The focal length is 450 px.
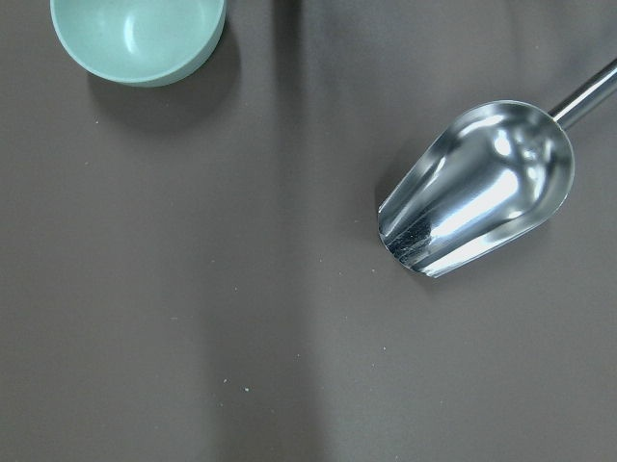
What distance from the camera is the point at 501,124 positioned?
334mm

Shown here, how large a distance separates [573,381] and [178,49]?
16.54 inches

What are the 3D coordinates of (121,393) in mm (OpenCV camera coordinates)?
(-158, 138, 376)

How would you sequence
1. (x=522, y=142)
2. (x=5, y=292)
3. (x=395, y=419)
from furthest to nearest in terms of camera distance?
(x=5, y=292) → (x=395, y=419) → (x=522, y=142)

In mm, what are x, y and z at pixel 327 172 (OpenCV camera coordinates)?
(15, -47, 372)

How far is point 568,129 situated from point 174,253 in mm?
339

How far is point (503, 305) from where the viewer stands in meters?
0.356

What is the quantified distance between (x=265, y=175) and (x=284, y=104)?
0.206 ft

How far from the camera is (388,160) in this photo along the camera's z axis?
1.210ft

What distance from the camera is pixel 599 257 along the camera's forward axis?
1.157ft

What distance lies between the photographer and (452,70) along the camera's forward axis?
0.368 m

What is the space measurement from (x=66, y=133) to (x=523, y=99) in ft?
1.274

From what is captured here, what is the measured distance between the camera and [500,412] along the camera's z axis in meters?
0.353

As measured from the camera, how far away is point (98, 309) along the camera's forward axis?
14.95 inches

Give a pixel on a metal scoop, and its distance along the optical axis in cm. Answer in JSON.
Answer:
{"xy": [477, 187], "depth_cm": 33.9}

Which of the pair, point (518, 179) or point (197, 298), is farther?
point (197, 298)

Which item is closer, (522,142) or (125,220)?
(522,142)

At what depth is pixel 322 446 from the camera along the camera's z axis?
1.188 feet
